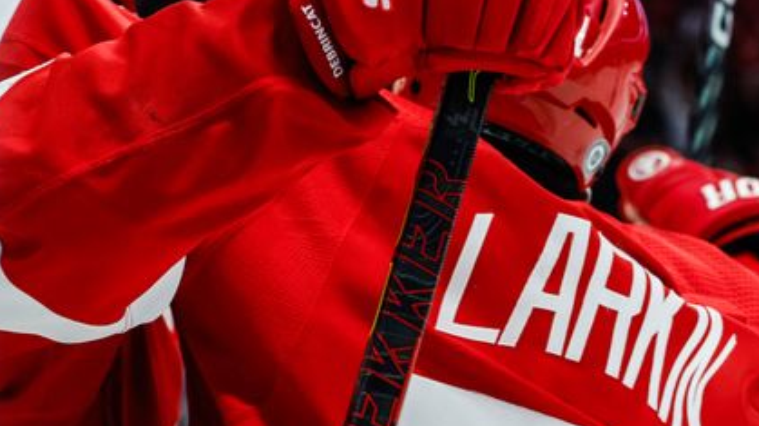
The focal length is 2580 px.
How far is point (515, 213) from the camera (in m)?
2.038
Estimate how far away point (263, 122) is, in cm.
171.7
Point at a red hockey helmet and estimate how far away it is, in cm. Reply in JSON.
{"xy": [589, 91], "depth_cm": 216.0}
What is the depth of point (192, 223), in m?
1.760
